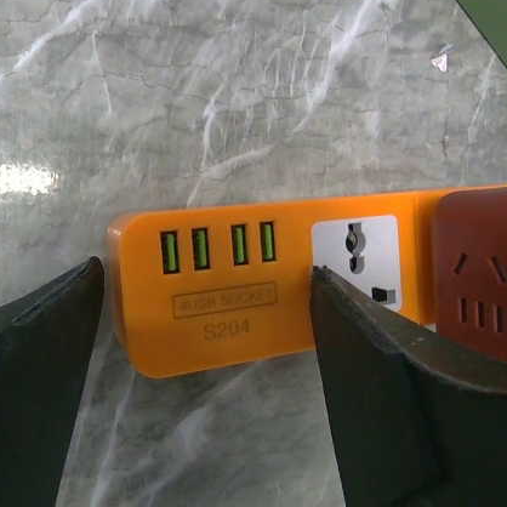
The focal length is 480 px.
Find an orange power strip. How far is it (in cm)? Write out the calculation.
Position in the image: (210, 283)
Opposite edges: (284, 201), (295, 352)
Size in pixels = sqrt((295 - 284)^2 + (352 - 201)^2) = 151 px
True size ≈ 4.8 cm
Depth = focal length * true size / size in pixels = 480 * 4.8 / 151 = 15.3 cm
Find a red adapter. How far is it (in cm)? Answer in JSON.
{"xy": [501, 306], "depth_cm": 13.1}
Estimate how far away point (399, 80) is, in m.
0.202
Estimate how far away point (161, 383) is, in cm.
16.9
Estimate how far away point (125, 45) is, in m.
0.165
